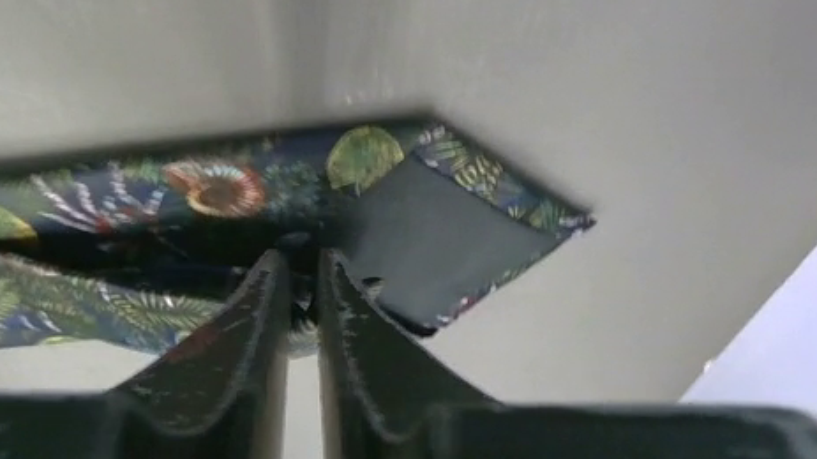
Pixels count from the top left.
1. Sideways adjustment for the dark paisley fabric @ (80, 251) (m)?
left by 0.053 m
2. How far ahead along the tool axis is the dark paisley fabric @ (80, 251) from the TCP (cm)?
1.0 cm
